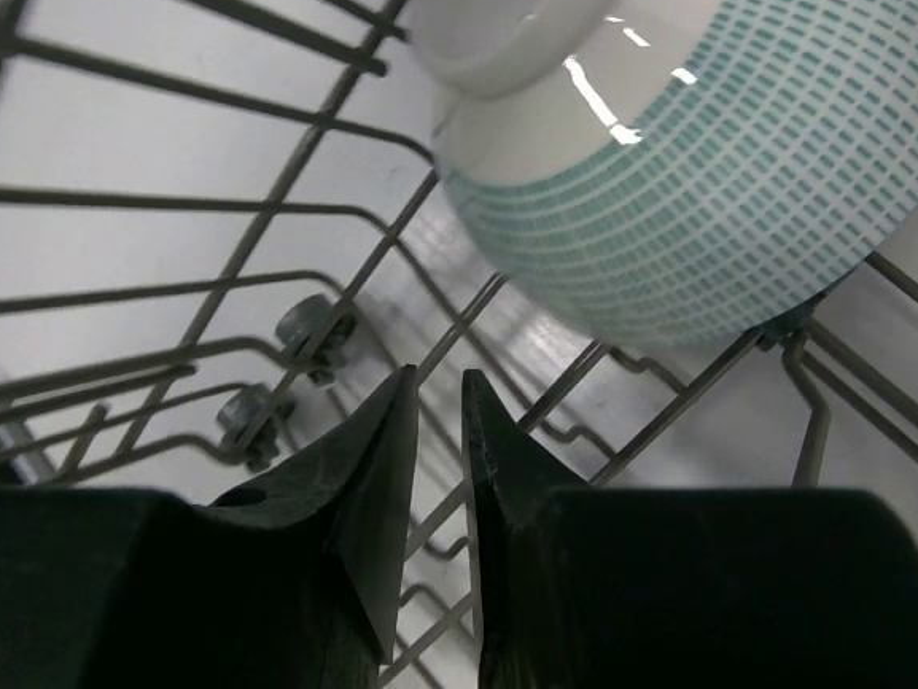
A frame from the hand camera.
If I wanted my jaws lined up with the teal-checked bowl located at (702, 166), how far would I slide sideways?
1: left: 4 cm 2: right: 4 cm

2: right: 4 cm

how far away is the teal-checked bowl located at (702, 166) from the camera in this shot
1: 17 cm 2: 9 cm

2: 9 cm

